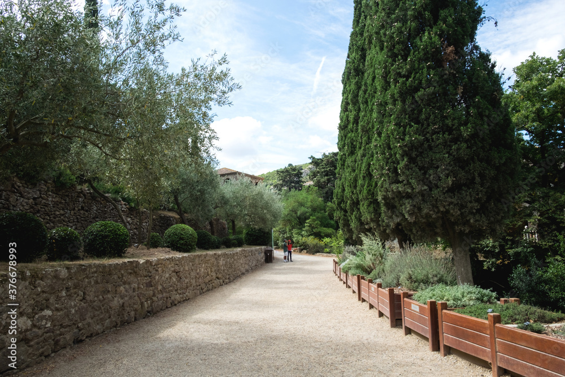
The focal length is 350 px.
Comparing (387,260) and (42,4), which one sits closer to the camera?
(42,4)

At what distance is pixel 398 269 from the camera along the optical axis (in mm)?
7414

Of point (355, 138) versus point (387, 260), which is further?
point (355, 138)

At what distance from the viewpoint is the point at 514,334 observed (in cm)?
324

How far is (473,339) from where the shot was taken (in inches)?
149

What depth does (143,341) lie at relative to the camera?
18.0 ft

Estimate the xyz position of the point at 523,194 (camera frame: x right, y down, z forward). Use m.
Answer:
(5.57, 0.14, 8.16)

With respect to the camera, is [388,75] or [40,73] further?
[388,75]

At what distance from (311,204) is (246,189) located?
621 inches

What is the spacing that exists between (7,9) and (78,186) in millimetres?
7325

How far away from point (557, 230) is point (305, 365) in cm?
704

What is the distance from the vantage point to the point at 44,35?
4395mm

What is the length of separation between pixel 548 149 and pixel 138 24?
9369 mm

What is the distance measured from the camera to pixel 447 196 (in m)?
6.74

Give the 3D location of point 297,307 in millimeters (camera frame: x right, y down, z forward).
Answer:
(348, 2758, 8211)

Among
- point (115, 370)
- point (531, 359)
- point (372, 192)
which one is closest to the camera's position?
point (531, 359)

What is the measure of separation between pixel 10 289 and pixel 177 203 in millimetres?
11799

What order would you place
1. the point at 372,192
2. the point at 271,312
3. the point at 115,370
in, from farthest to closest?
the point at 372,192 > the point at 271,312 > the point at 115,370

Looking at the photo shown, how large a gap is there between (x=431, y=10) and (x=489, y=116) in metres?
2.76

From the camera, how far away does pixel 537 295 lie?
6.97 metres

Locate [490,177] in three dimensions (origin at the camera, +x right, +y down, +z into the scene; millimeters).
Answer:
(3931, -203, 6668)

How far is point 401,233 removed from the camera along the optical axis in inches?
399

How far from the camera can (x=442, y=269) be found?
686cm
